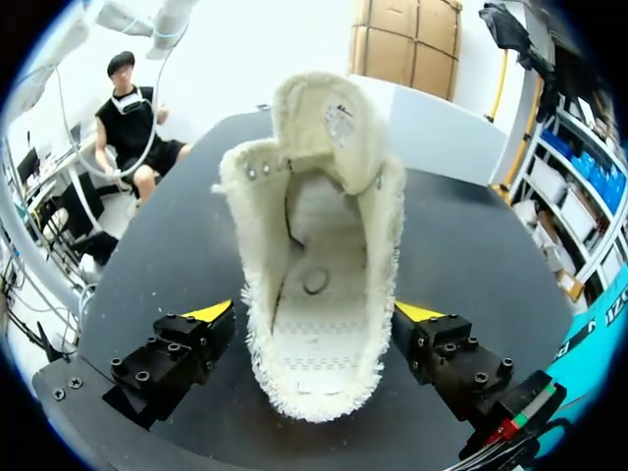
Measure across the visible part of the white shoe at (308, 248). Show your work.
Real size ≈ 8.0 cm
Endpoints: (242, 263), (402, 229)
Size in pixels = √((402 − 242)² + (263 − 229)²) = 164 px
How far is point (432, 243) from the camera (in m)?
0.203
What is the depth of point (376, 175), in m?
0.115
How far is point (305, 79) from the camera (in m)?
0.106
